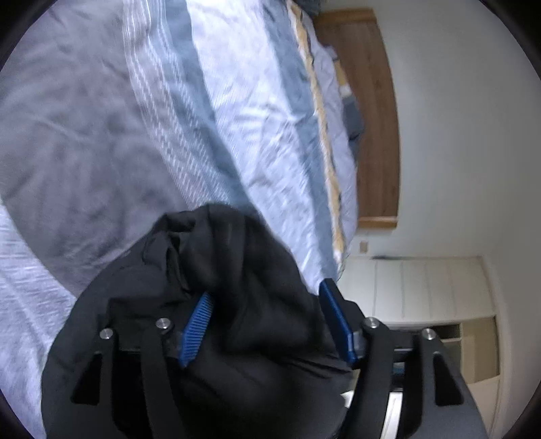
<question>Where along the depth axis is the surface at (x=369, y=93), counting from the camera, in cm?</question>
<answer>106.1 cm</answer>
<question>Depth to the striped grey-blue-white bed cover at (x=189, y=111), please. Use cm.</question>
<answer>19.5 cm</answer>
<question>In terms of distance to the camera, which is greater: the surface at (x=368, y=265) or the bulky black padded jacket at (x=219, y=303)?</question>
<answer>the surface at (x=368, y=265)</answer>
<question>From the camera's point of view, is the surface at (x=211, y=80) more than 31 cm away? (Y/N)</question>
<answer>N</answer>
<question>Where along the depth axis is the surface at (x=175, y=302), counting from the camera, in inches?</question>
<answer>4.6 in</answer>
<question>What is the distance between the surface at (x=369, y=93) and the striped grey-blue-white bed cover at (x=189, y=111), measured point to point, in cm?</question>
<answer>138.7 cm</answer>
